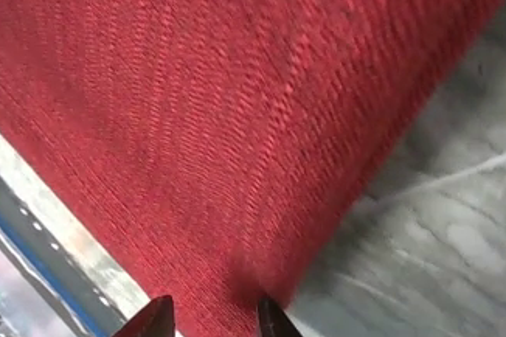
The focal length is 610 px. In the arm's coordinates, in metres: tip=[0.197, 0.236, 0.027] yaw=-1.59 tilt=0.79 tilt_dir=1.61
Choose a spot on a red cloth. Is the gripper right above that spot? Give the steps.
Red cloth: pixel (202, 48)
Spot straight below the gripper: (234, 296)
Gap right in the image ≈ -0.009 m
Gap up in the image ≈ 0.066 m
Image right, in the arm's axes = (cos(yaw), sin(yaw)) = (cos(-1.59), sin(-1.59)) = (-0.019, -1.000)
Image up, in the arm's axes = (-sin(yaw), cos(yaw)) = (1.000, -0.019)
Move = gap right × image right + gap up × image up = -0.009 × (-0.019, -1.000) + 0.066 × (1.000, -0.019) = (0.066, 0.008) m
Target = tip + move = (0.197, 0.236) + (0.066, 0.008) = (0.263, 0.244) m
Length of the move = √(0.066² + 0.008²) = 0.066 m
Lined up (within 0.02 m)? 0.066 ≥ 0.02, so no
